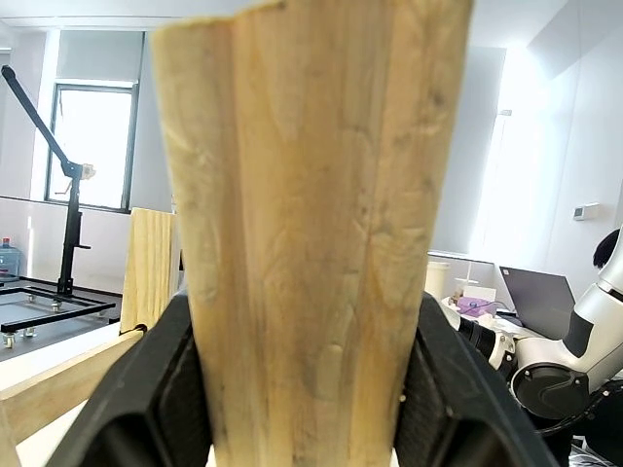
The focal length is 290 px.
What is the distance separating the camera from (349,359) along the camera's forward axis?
0.060 metres

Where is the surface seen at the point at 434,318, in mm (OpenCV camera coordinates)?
(28, 14, 66)

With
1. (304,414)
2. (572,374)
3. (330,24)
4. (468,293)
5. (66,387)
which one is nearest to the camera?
(330,24)

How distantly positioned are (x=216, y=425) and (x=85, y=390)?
0.458 ft

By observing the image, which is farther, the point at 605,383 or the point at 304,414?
the point at 605,383

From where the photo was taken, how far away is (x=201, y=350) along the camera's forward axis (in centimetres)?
6.1

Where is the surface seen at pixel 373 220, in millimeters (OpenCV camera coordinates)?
(11, -6, 52)

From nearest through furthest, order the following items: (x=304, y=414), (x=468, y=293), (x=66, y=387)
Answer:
(x=304, y=414), (x=66, y=387), (x=468, y=293)

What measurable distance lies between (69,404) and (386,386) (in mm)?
175

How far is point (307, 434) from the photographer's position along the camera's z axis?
0.066 m

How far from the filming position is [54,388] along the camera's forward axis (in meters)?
0.147

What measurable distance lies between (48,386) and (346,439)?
161 mm

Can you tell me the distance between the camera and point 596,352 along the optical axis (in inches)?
11.97

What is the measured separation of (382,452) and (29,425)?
0.561 ft

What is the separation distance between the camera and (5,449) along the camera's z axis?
128 millimetres

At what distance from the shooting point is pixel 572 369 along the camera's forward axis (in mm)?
315

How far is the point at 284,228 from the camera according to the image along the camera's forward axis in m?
0.053

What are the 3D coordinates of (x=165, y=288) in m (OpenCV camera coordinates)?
(-0.092, 0.021, 0.187)

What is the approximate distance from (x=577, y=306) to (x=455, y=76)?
1.284ft

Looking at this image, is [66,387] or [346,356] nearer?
[346,356]

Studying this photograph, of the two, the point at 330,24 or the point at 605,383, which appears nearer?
the point at 330,24

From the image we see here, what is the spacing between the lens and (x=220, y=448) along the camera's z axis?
0.229 ft
